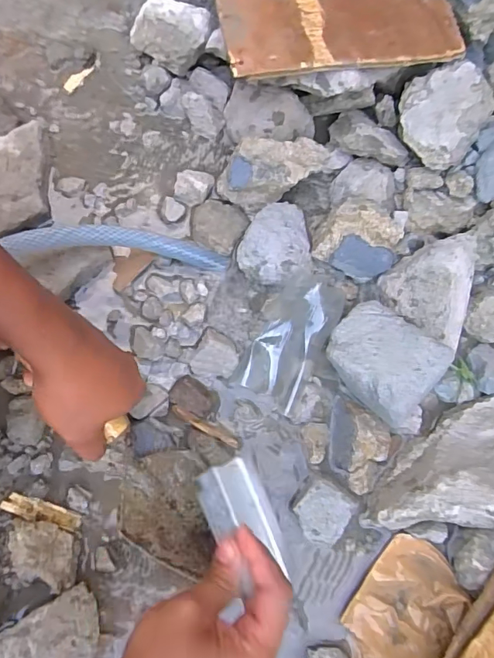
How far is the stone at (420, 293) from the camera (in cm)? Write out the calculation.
Endpoints: (454, 235), (454, 352)
Real size ≈ 11.8 cm
Size in pixels = 352 - 235 = 117 px
Focal length ≈ 450 px
Depth = focal length × real size / size in pixels = 450 × 11.8 / 117 = 45.4 cm
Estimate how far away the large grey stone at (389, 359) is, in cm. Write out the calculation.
Endpoints: (332, 331), (428, 394)
Real size ≈ 10.8 cm
Size in pixels = √((428 - 332)² + (394 - 331)²) = 115 px
Depth = focal length × real size / size in pixels = 450 × 10.8 / 115 = 42.3 cm
